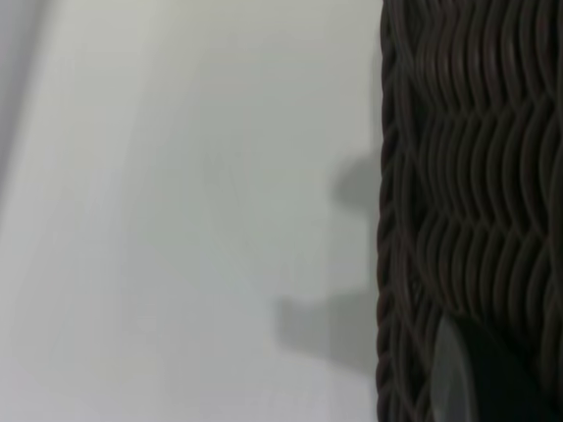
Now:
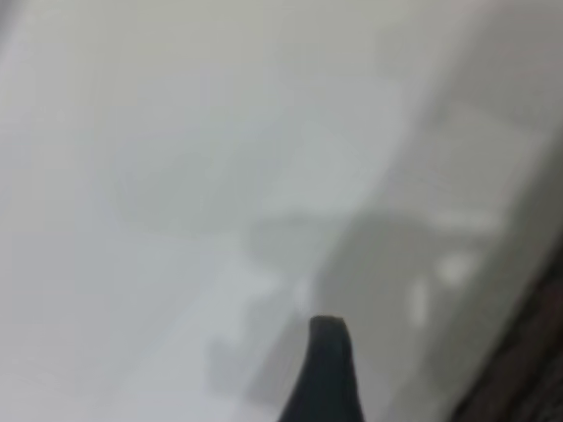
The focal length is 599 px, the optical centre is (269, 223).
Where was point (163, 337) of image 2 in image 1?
[267, 299]
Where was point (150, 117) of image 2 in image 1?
[179, 78]
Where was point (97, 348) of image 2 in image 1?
[206, 330]
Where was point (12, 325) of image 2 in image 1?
[119, 331]
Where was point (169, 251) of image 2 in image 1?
[244, 211]
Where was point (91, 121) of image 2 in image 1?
[124, 104]
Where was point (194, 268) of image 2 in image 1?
[275, 220]
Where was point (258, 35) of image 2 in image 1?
out of view
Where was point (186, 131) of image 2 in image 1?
[221, 80]
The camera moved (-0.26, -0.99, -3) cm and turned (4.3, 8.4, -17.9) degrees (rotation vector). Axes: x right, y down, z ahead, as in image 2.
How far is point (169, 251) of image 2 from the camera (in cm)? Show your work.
Same point in image 1: (244, 211)
Lens distortion: small
Corrected for the turn = (244, 211) rotated by (-4.3, -8.4, 17.9) degrees = (154, 234)
Shift in y = 234 - 251 = -17 px
Pixels from centre = 234 - 223 = 11 px
Depth = (focal length * move down - pixels from centre * move ahead) / shift = (599 * (-0.99) - 11 * (-3)) / (-17) = (-593.01 - (-33)) / (-17) = -560.01 / (-17) = 32.9 cm
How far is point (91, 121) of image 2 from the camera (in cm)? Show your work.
Same point in image 1: (124, 104)
Lens distortion: small
Corrected for the turn = (124, 104) rotated by (-4.3, -8.4, 17.9) degrees = (70, 92)
Shift in y = 92 - 121 = -29 px
Pixels from centre = 92 - 223 = -131 px
Depth = (focal length * move down - pixels from centre * move ahead) / shift = (599 * (-0.99) - (-131) * (-3)) / (-29) = (-593.01 - 393) / (-29) = -986.01 / (-29) = 34.0 cm
